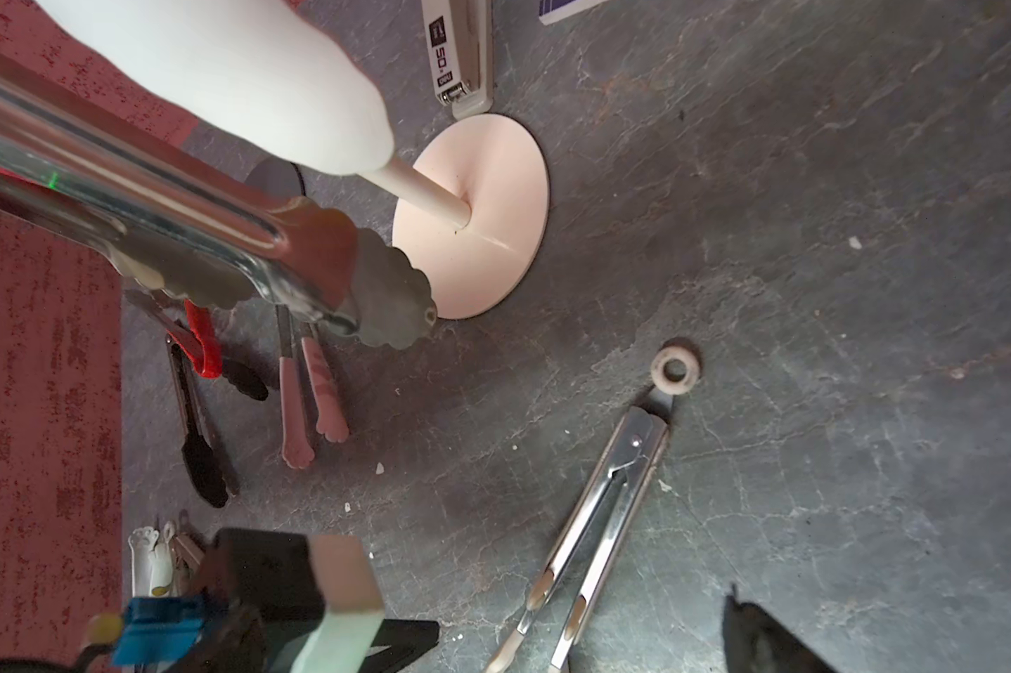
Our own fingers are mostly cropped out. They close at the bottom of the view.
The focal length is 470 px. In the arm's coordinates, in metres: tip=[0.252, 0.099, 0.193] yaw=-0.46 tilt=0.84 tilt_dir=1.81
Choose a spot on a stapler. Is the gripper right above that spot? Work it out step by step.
Stapler: at (458, 28)
Where the gripper would land: (700, 520)
Gap right in the picture: about -0.128 m
Gap up in the picture: about 0.292 m
Picture right, in the arm's axes = (cos(yaw), sin(yaw)) = (cos(-0.46), sin(-0.46)) = (0.896, -0.444)
Picture up, in the arm's axes = (-sin(yaw), cos(yaw)) = (0.444, 0.896)
Move = gap right * picture right + gap up * picture up = -0.128 * (0.896, -0.444) + 0.292 * (0.444, 0.896) = (0.015, 0.318) m
Target = tip + move = (0.252, 0.099) + (0.015, 0.318) = (0.267, 0.417) m
Length of the move = sqrt(0.015^2 + 0.318^2) = 0.318 m
Lined up (within 0.02 m)? 0.318 >= 0.02, so no
